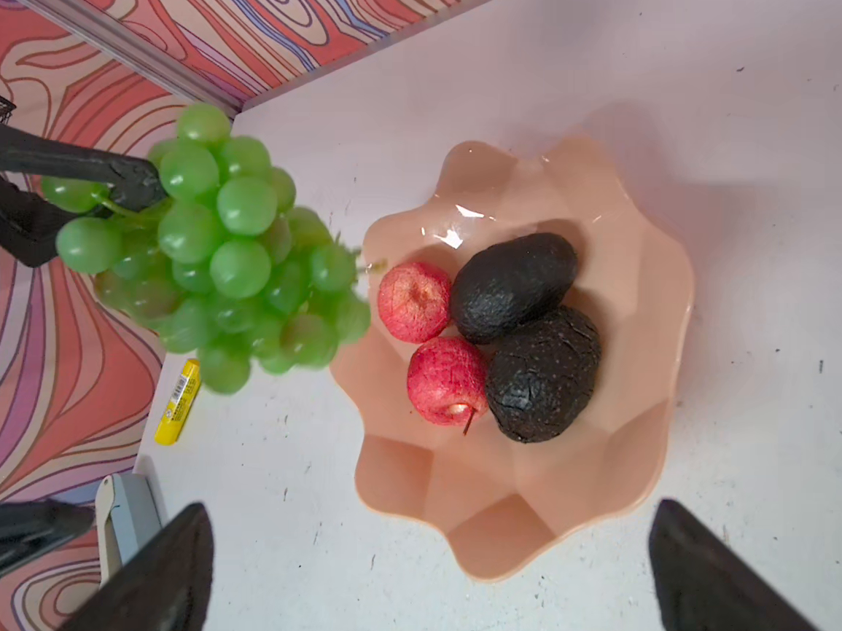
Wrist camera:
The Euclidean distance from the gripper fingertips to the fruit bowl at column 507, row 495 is 23.1 centimetres.
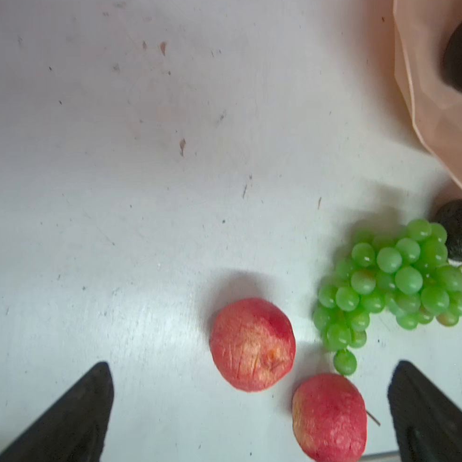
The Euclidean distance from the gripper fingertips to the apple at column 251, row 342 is 11.6 centimetres.
